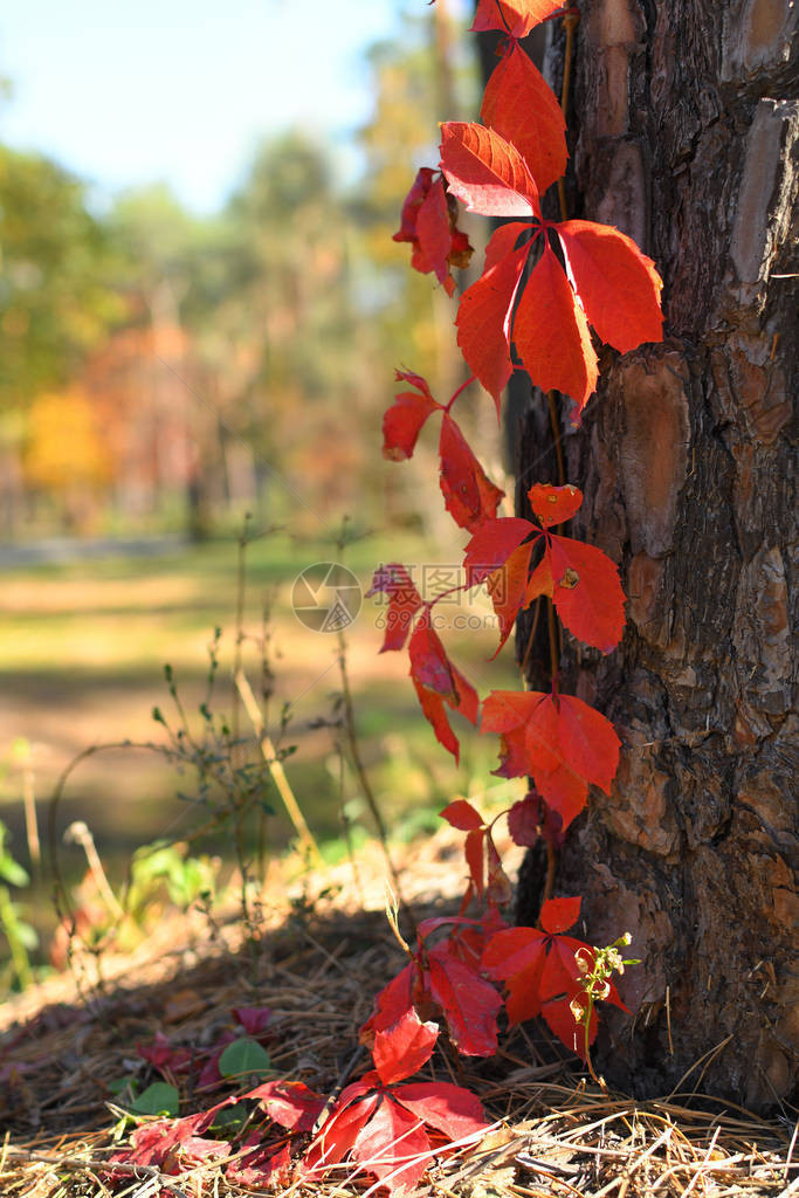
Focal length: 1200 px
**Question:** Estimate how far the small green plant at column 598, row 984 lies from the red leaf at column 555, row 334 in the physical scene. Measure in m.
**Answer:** 0.247 meters

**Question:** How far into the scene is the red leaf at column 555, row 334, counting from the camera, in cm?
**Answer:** 41.1 centimeters

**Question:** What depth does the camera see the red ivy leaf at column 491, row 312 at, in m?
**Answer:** 0.417 meters

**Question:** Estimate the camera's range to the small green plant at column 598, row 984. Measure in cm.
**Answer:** 46.5 centimeters

